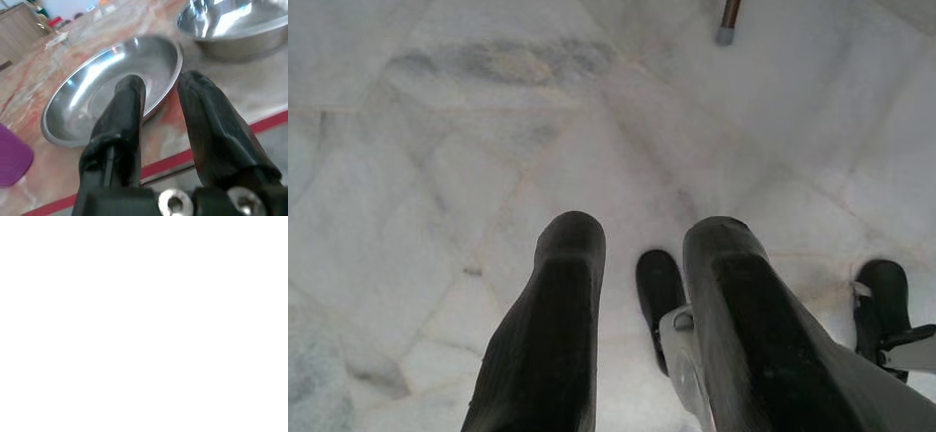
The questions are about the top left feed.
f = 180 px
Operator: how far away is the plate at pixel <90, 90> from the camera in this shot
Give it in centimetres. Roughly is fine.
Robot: 27cm
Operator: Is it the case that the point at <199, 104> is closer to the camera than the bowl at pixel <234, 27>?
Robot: yes
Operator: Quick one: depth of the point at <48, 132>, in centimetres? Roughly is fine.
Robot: 19cm
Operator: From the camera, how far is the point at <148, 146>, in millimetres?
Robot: 163mm
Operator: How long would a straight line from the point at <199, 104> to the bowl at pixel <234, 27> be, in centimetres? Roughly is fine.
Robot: 18cm
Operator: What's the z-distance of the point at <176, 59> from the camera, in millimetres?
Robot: 189mm
